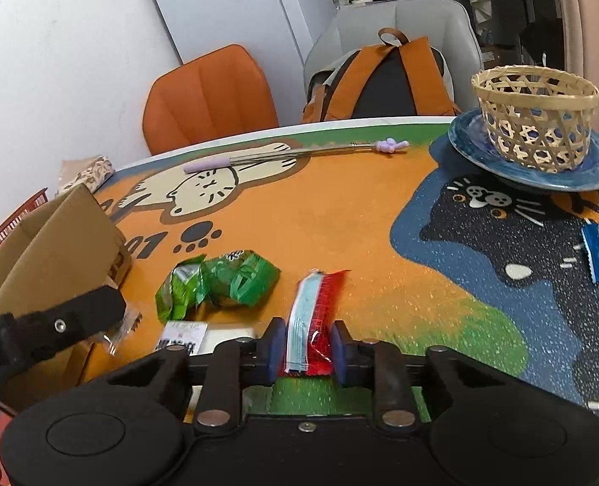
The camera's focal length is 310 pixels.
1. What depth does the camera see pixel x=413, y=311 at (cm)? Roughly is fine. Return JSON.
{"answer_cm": 17}
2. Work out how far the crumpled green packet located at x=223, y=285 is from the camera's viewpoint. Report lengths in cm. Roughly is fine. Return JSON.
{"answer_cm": 19}
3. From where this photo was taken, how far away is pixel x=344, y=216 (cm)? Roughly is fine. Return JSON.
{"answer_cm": 25}
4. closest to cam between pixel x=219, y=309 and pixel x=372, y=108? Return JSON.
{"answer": "pixel x=219, y=309"}
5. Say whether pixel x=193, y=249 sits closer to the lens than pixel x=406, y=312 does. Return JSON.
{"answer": false}
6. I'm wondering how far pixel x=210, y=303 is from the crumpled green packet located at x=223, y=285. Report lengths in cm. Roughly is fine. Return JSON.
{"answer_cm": 4}
